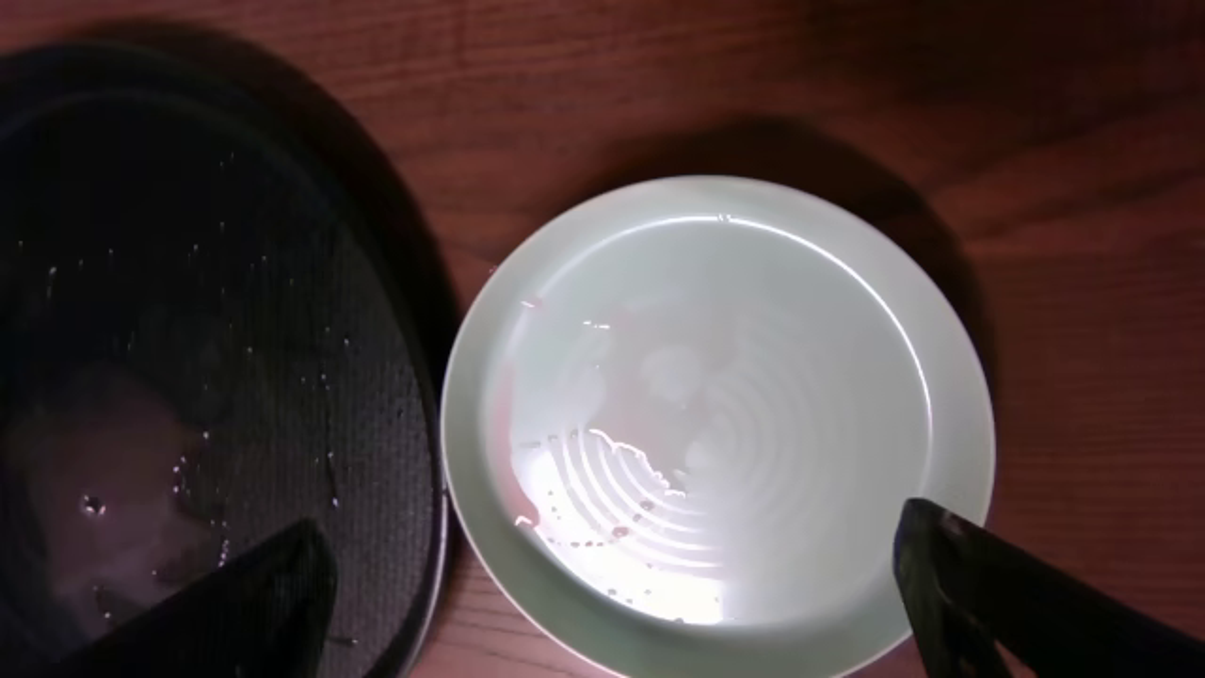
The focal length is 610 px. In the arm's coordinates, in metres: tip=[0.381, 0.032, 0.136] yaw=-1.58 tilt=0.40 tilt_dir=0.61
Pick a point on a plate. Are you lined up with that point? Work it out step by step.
Plate: pixel (716, 415)
Where the gripper would land: (687, 392)
Gap right in the image ≈ 0.010 m
Gap up in the image ≈ -0.008 m
Image right, in the arm's axes = (cos(yaw), sin(yaw)) = (cos(-1.58), sin(-1.58)) = (-0.009, -1.000)
Image up, in the arm's axes = (-sin(yaw), cos(yaw)) = (1.000, -0.009)
Move = gap right · image right + gap up · image up = 0.010 · (-0.009, -1.000) + (-0.008) · (1.000, -0.009) = (-0.008, -0.010) m
Goal = tip + move = (0.381, 0.032) + (-0.008, -0.010) = (0.373, 0.022) m
Distance to move = √((-0.008)² + (-0.010)²) = 0.013 m
Lined up (within 0.02 m)? 0.013 < 0.02, so yes
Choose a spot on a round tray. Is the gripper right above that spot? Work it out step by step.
Round tray: pixel (189, 377)
Where the gripper would land: (687, 392)
Gap right in the image ≈ -0.240 m
Gap up in the image ≈ -0.006 m (measured in the arm's xy plane; from this camera angle, the point appears above the landing spot)
Image right, in the arm's axes = (cos(yaw), sin(yaw)) = (cos(-1.58), sin(-1.58)) = (-0.009, -1.000)
Image up, in the arm's axes = (-sin(yaw), cos(yaw)) = (1.000, -0.009)
Move = gap right · image right + gap up · image up = -0.240 · (-0.009, -1.000) + (-0.006) · (1.000, -0.009) = (-0.004, 0.240) m
Goal = tip + move = (0.381, 0.032) + (-0.004, 0.240) = (0.377, 0.272) m
Distance to move = √((-0.004)² + 0.240²) = 0.240 m
Lined up (within 0.02 m)? 0.240 ≥ 0.02, so no
